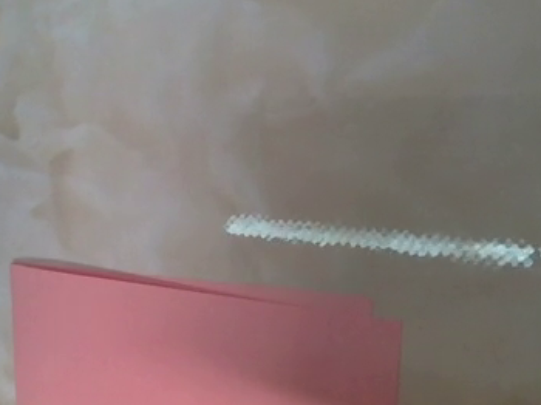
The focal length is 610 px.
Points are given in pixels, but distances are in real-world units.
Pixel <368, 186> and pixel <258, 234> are 2.3 cm apart.
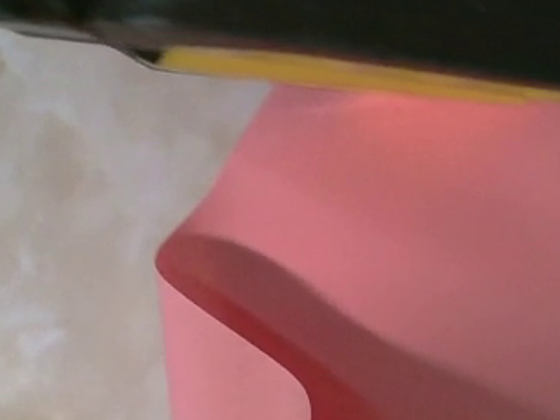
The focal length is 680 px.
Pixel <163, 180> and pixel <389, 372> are 6.6 cm apart.
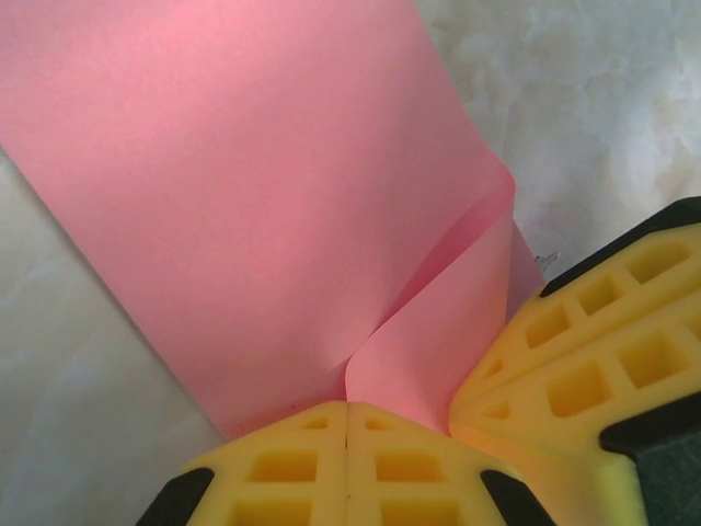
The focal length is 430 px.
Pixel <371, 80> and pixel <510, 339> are 7.0 cm apart.
